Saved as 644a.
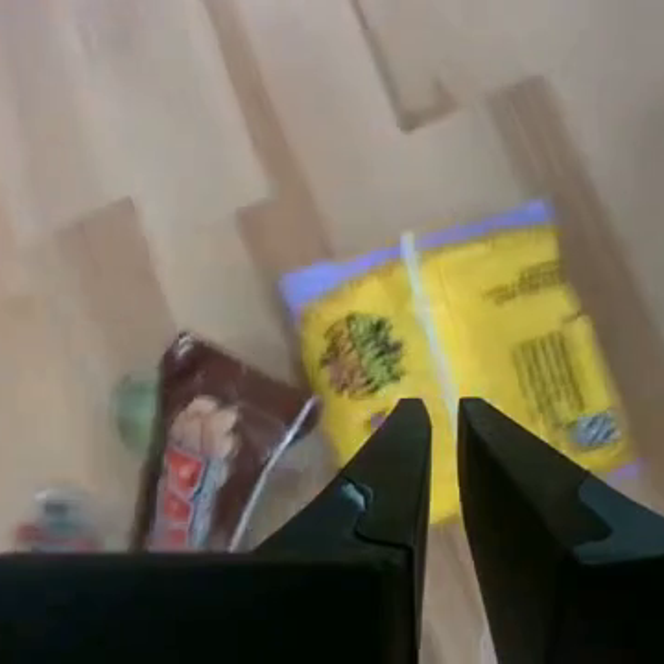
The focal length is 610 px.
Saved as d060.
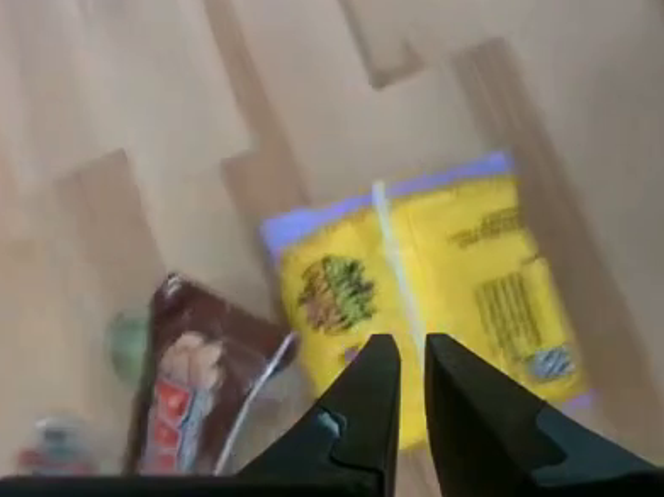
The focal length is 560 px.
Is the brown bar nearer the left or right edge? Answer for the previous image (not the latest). left
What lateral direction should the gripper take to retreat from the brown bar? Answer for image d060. right
